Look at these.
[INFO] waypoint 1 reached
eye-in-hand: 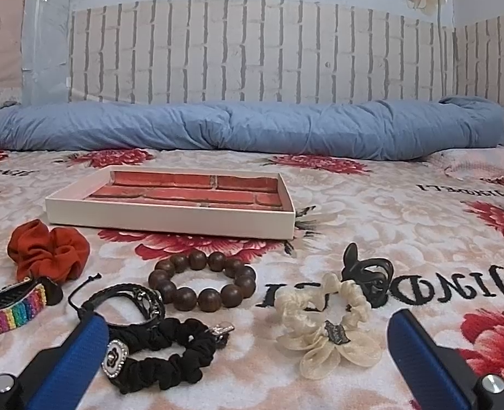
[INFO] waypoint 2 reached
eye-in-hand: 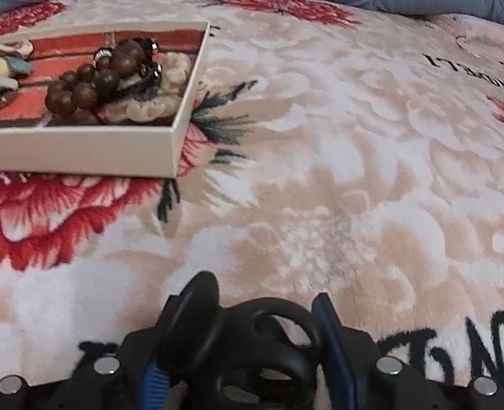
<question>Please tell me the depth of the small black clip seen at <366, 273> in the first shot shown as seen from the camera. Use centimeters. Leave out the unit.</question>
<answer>27.4</answer>
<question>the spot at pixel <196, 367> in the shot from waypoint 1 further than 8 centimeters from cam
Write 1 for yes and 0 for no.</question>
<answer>1</answer>
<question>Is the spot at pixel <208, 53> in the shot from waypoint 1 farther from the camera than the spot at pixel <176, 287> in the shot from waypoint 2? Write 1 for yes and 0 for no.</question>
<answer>1</answer>
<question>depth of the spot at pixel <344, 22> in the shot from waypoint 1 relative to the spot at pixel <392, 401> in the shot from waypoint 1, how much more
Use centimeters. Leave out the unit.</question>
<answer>115.1</answer>
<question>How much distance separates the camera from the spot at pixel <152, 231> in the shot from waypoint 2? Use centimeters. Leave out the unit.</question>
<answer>17.2</answer>
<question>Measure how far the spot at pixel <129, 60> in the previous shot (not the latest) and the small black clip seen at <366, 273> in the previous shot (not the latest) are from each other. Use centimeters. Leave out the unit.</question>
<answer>144.0</answer>
